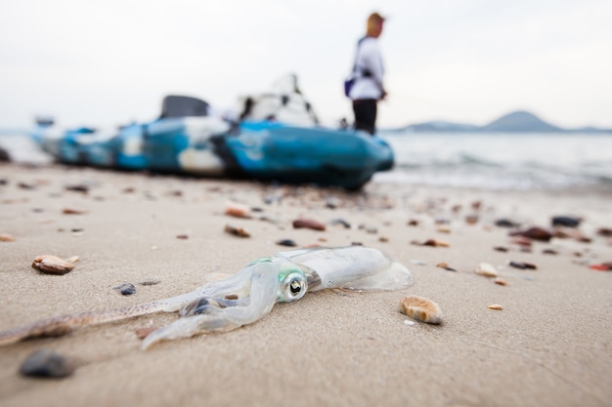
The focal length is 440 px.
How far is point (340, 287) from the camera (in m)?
1.475
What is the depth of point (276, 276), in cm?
133.0
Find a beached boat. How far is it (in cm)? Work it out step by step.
Position in the image: (224, 148)
Edge pixels: (33, 137), (391, 157)
Size in pixels = √((391 - 33)² + (157 - 137)²) = 359 px
Physical size ≈ 310.8 cm
Depth = focal length · physical size / size in pixels = 440 · 310.8 / 359 = 380.9 cm
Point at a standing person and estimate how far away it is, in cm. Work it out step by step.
Position in the image: (368, 76)
Edge pixels: (364, 129), (373, 13)
Size in pixels = √((373 - 364)² + (129 - 13)²) = 116 px
Physical size ≈ 103.6 cm
Depth = focal length · physical size / size in pixels = 440 · 103.6 / 116 = 393.0 cm
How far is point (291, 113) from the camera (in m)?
3.934
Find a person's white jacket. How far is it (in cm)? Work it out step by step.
Position in the image: (371, 69)
Edge pixels: (366, 98), (370, 37)
Size in pixels = √((370 - 366)² + (98 - 37)²) = 61 px
Physical size ≈ 53.5 cm
Depth = focal length · physical size / size in pixels = 440 · 53.5 / 61 = 385.9 cm
